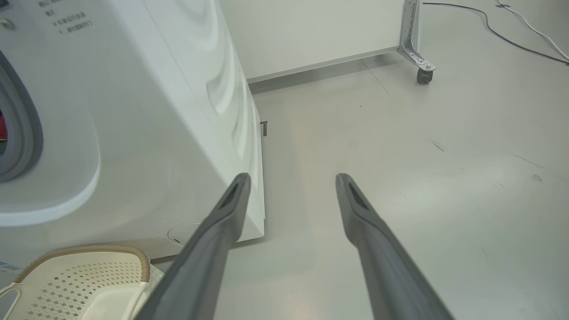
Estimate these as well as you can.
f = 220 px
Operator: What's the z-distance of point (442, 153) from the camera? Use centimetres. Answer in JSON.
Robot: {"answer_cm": 50.1}
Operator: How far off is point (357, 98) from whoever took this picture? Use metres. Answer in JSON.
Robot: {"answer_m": 0.708}
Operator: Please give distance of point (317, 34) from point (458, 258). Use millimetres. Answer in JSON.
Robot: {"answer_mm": 688}
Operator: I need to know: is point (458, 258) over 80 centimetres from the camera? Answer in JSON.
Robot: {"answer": false}
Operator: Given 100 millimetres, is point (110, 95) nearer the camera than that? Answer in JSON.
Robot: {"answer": false}
